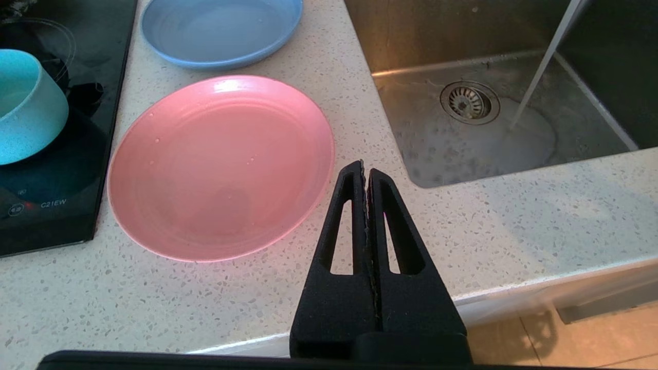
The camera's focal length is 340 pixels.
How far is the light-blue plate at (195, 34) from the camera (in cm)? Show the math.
True span ≈ 17.4 cm
Edges: (143, 34), (291, 34)
Span in the image = 291 - 143 = 148 px
Depth = focal length × true span / span in the image = 340 × 17.4 / 148 = 40.0 cm
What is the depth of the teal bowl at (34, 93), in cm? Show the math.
True span ≈ 9.0 cm
Edges: (34, 56), (34, 153)
Span in the image = 153 - 56 = 97 px
Depth = focal length × true span / span in the image = 340 × 9.0 / 97 = 31.5 cm
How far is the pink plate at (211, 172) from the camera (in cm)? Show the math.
True span ≈ 19.7 cm
Edges: (115, 216), (327, 121)
Span in the image = √((327 - 115)² + (216 - 121)²) = 232 px
Depth = focal length × true span / span in the image = 340 × 19.7 / 232 = 28.9 cm
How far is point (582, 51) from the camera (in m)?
0.687
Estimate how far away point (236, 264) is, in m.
0.275
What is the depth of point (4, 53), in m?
0.321
